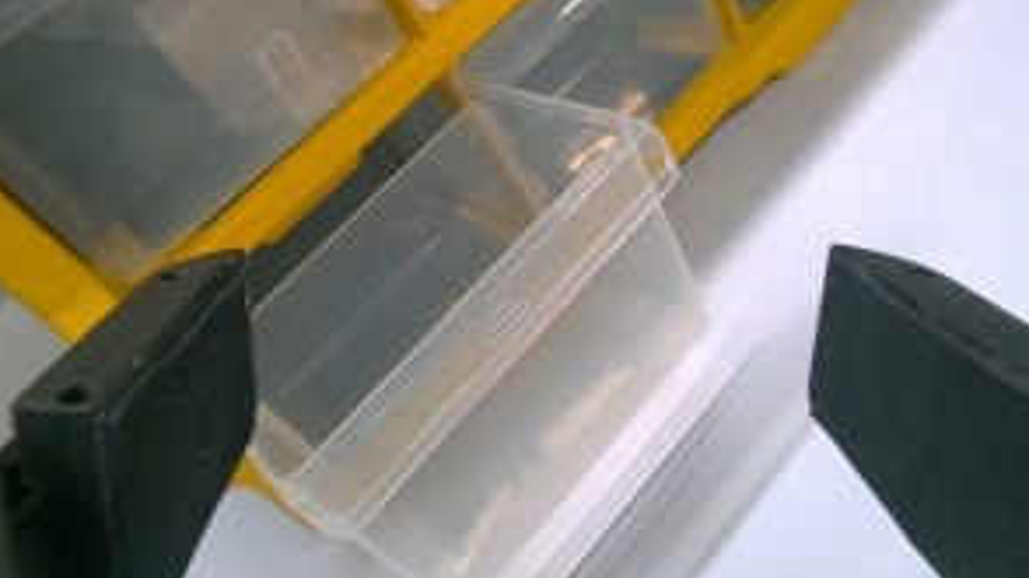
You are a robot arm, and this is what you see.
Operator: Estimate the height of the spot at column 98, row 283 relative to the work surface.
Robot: 0.134 m
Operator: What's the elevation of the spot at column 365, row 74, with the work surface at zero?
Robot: 0.124 m
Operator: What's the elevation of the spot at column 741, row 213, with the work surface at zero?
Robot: 0.000 m
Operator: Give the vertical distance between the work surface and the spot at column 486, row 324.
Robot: 0.101 m
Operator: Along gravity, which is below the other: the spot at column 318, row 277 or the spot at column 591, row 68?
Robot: the spot at column 591, row 68
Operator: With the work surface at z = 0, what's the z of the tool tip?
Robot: 0.135 m
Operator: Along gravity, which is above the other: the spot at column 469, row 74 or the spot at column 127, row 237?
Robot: the spot at column 127, row 237
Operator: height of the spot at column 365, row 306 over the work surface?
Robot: 0.069 m
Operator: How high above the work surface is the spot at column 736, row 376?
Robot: 0.000 m
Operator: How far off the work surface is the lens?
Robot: 0.210 m
